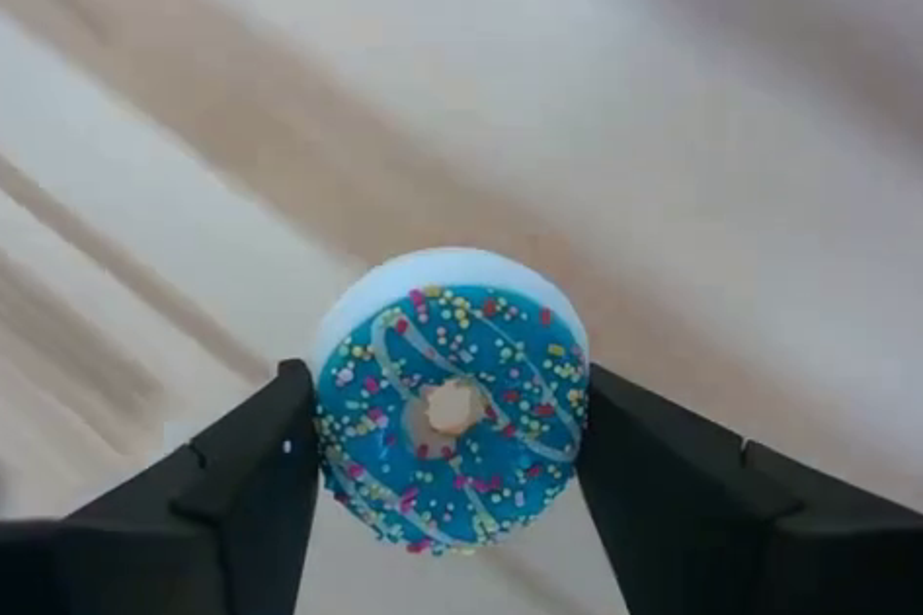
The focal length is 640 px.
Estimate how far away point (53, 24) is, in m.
0.164
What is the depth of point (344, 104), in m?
0.149
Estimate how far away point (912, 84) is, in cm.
12.3
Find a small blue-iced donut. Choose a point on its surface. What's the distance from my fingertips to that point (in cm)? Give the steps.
Where the fingertips would meet: at (447, 384), depth ≈ 10.9 cm
Small blue-iced donut: at (449, 368), depth ≈ 9.1 cm
Forward = object depth - fingertip depth = 9.1 - 10.9 = -1.8 cm
Right of the fingertips ≈ -0.1 cm
Down from the fingertips ≈ -0.5 cm
Straight-line distance = √(forward² + right² + down²) = √((-1.8)² + (-0.1)² + (-0.5)²) = 1.9 cm
